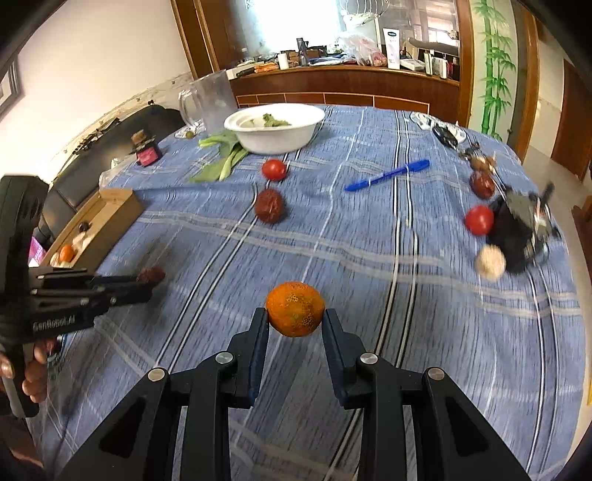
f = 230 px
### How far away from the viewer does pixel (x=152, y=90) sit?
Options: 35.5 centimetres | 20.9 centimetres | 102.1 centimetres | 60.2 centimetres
102.1 centimetres

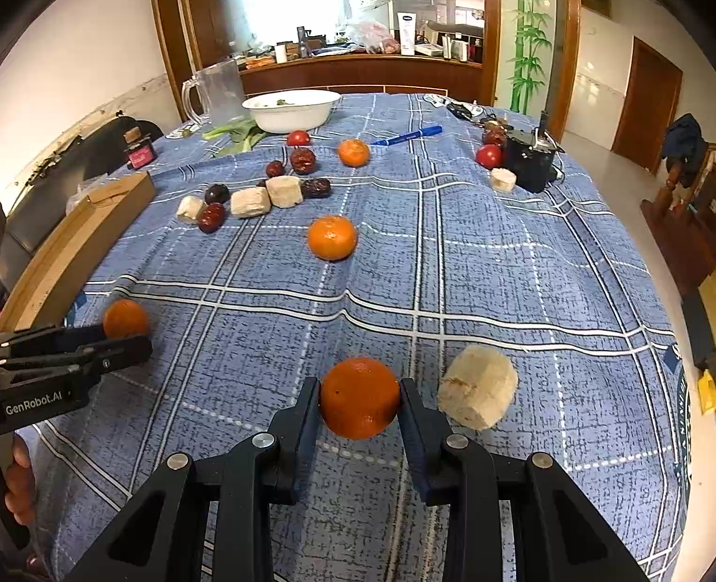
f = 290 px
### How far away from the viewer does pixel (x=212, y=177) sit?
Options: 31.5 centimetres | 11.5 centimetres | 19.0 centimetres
31.5 centimetres

